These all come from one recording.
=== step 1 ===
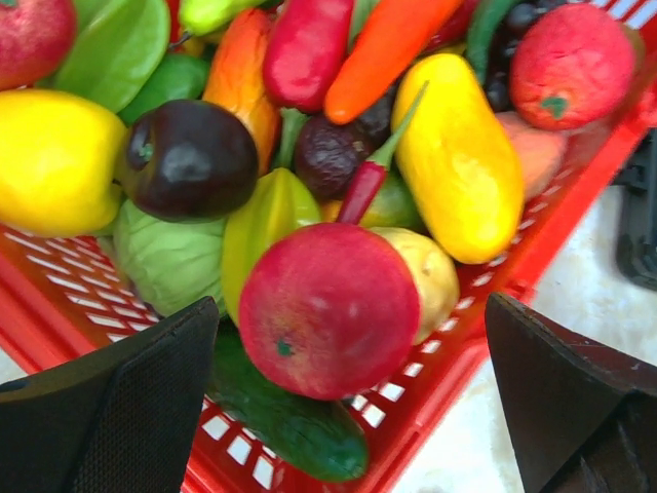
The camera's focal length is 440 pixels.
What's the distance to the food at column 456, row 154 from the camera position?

Depth: 22.5cm.

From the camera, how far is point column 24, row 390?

Depth: 7.3cm.

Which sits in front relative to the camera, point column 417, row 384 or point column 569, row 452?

Point column 569, row 452 is the nearer one.

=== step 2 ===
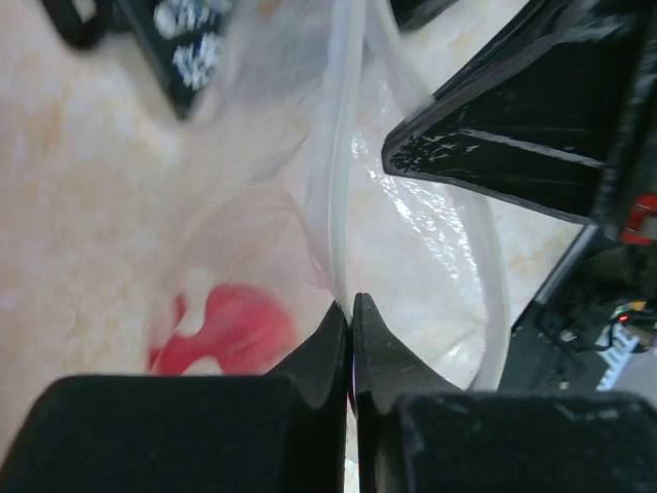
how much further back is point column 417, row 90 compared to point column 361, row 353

It's 7.1cm deeper.

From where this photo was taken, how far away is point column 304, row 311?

The depth is 41.7cm.

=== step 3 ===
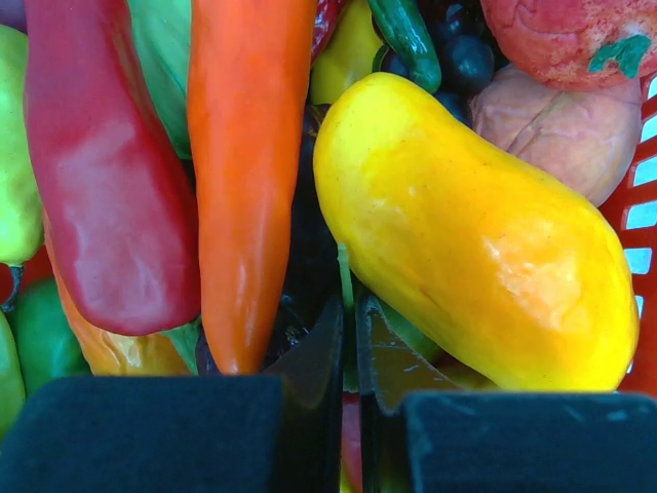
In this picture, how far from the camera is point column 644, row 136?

Point column 644, row 136 sits about 14.7cm away.

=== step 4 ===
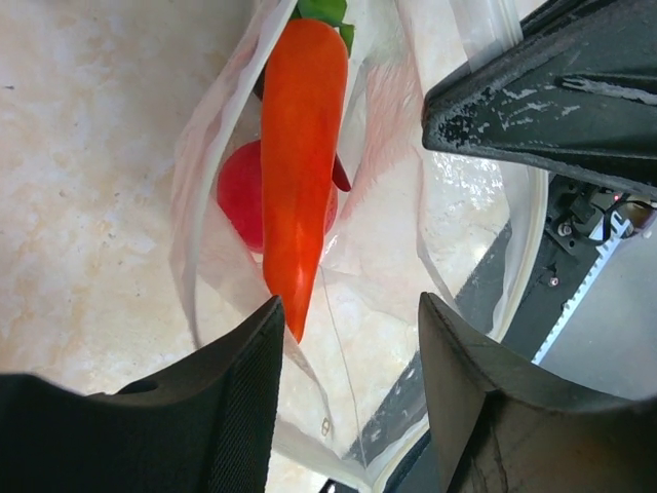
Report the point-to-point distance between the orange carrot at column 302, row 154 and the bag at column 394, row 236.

About 18.1cm.

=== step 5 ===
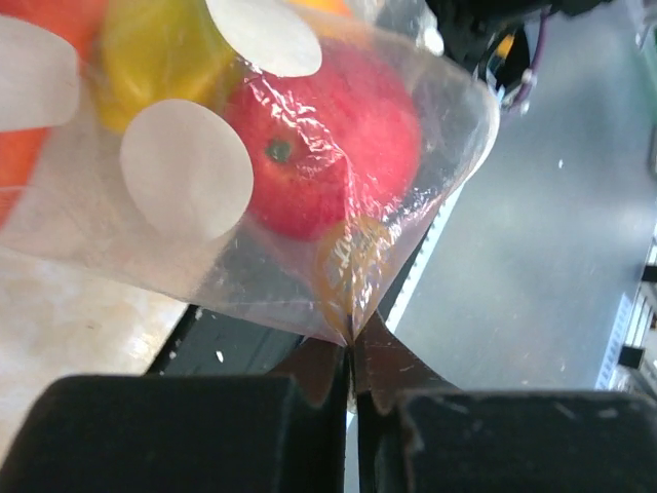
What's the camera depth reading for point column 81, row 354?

Point column 81, row 354 sits about 19.9cm away.

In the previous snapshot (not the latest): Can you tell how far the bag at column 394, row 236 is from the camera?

Looks like 37.8cm.

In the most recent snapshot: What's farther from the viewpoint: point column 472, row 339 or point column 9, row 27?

Point column 472, row 339, it's more distant.

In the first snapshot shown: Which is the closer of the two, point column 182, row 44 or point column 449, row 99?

point column 449, row 99

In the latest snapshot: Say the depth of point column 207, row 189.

I'd estimate 15.0cm.

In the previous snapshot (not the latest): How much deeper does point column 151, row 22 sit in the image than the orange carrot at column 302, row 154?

Close to 8.0cm.

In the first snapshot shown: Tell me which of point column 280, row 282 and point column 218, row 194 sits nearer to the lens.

Point column 280, row 282 is nearer.

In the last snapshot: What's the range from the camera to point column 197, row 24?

Roughly 15.2cm from the viewpoint.

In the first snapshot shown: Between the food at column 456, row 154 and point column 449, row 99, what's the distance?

Approximately 3.1cm.

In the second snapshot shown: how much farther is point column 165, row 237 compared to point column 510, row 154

Point column 165, row 237 is farther by 25.5cm.

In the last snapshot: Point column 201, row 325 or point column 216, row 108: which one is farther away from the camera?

Point column 201, row 325 is further away.

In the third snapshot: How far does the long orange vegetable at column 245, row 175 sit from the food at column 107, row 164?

Close to 4.1cm.

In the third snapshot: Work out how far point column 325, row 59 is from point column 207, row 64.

Around 6.5cm, point to point.

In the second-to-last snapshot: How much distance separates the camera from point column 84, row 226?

About 30.4cm.

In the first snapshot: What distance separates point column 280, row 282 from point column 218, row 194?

It's about 6.7cm.

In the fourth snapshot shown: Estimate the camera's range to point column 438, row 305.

It's roughly 13.1cm from the lens.

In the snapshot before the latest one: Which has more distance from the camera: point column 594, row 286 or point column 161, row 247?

Farther: point column 594, row 286

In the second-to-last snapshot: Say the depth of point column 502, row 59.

Approximately 10.5cm.

